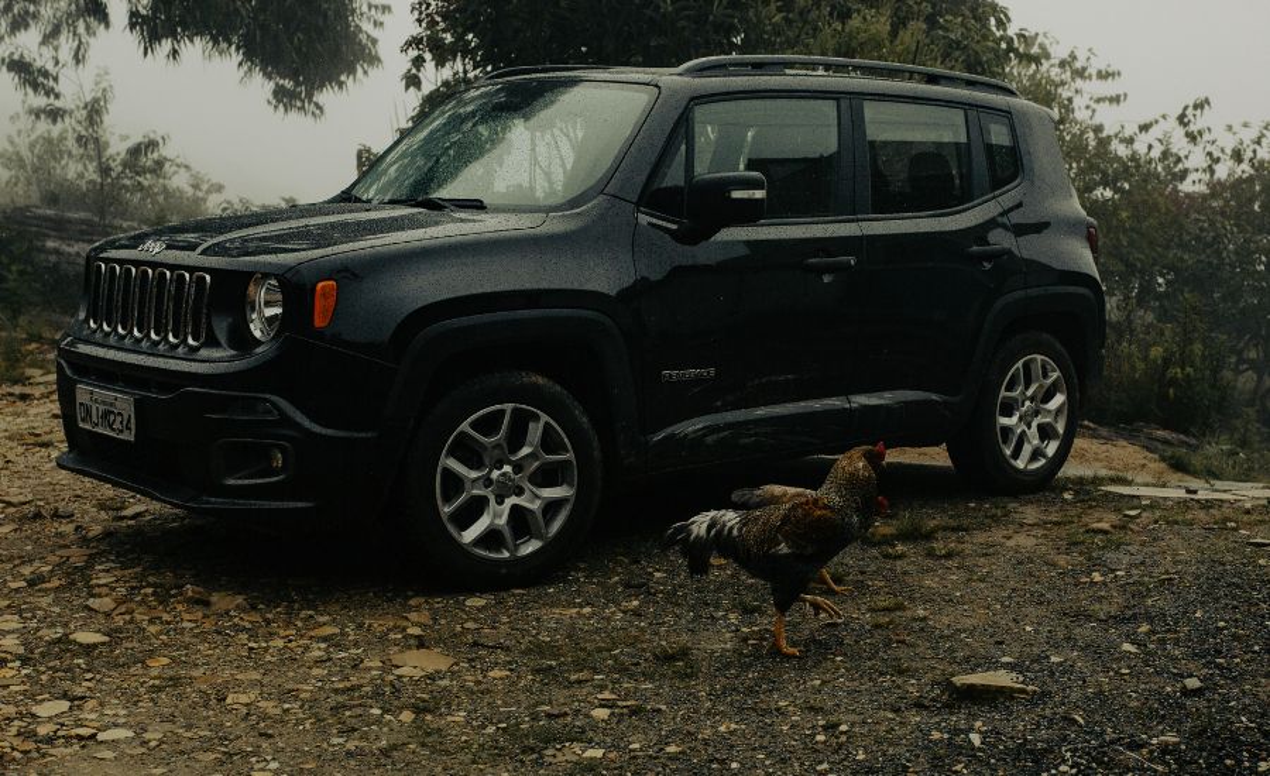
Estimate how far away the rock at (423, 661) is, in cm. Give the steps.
Endpoints: (390, 656), (453, 664)
Actual size ~ 20.9 cm
Apparent size = sqrt((453 - 390)**2 + (664 - 656)**2) = 64 px
Focal length ~ 1520 px
Depth = focal length * actual size / apparent size = 1520 * 20.9 / 64 = 496.4 cm
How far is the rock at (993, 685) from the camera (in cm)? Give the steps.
Endpoints: (949, 681), (1035, 686)
Actual size ~ 26.3 cm
Apparent size = sqrt((1035 - 949)**2 + (686 - 681)**2) = 86 px
Depth = focal length * actual size / apparent size = 1520 * 26.3 / 86 = 464.8 cm
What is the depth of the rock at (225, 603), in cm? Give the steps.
Endpoints: (209, 602), (245, 602)
Actual size ~ 13.2 cm
Apparent size = 245 - 209 = 36 px
Depth = focal length * actual size / apparent size = 1520 * 13.2 / 36 = 557.3 cm
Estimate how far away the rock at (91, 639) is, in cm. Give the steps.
Endpoints: (68, 637), (109, 639)
Actual size ~ 14.0 cm
Apparent size = sqrt((109 - 68)**2 + (639 - 637)**2) = 41 px
Depth = focal length * actual size / apparent size = 1520 * 14.0 / 41 = 519.0 cm
